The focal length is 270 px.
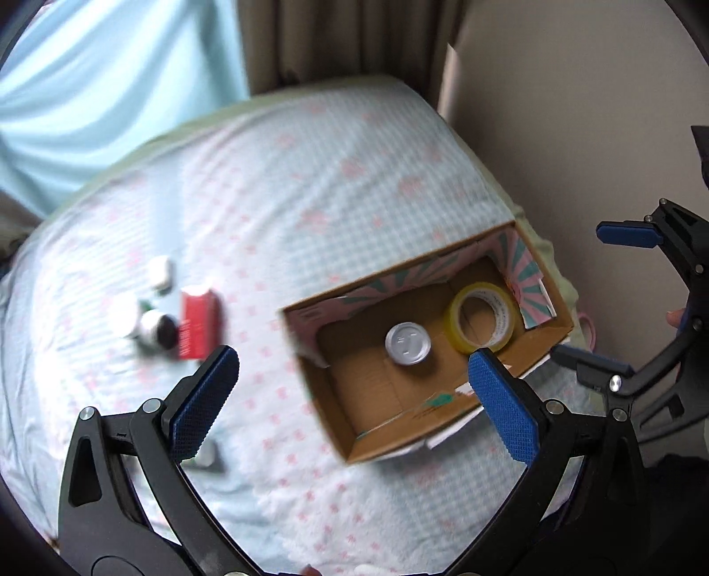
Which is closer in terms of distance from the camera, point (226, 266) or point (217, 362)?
point (217, 362)

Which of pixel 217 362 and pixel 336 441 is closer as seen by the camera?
pixel 217 362

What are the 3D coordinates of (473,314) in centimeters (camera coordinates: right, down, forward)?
(17.0, 6.2, 36.6)

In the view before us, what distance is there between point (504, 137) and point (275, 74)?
0.625 m

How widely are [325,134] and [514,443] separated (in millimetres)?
555

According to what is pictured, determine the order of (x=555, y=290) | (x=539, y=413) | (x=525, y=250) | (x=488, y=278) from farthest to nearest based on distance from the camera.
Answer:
1. (x=488, y=278)
2. (x=525, y=250)
3. (x=555, y=290)
4. (x=539, y=413)

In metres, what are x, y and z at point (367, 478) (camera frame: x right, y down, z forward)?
(0.016, 0.268, 0.280)

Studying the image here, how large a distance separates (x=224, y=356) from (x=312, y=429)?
0.274 metres

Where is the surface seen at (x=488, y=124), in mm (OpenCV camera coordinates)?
(362, -402, 602)

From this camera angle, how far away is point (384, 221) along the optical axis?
0.421 meters

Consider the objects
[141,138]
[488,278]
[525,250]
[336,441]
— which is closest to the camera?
[336,441]

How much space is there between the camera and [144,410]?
6.0 cm

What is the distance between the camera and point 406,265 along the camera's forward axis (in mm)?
292

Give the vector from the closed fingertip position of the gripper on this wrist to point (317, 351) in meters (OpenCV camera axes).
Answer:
(-0.047, 0.065, 0.202)

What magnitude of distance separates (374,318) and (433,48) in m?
0.726

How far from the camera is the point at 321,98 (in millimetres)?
533

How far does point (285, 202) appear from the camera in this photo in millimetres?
432

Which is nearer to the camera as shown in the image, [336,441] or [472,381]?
[472,381]

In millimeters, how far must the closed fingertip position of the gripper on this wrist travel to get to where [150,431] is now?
99

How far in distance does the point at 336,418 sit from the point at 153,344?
0.907 ft

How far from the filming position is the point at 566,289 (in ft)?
1.297

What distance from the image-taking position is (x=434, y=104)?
71.7cm

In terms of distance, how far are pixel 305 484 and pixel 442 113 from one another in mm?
1005

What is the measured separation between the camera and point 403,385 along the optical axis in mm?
331

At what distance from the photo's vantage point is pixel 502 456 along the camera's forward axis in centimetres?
27.8

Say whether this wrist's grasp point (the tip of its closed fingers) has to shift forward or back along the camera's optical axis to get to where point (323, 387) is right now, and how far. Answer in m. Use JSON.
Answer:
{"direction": "forward", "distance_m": 0.154}

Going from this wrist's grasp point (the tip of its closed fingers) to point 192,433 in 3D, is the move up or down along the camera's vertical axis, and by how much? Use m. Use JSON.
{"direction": "down", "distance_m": 0.018}
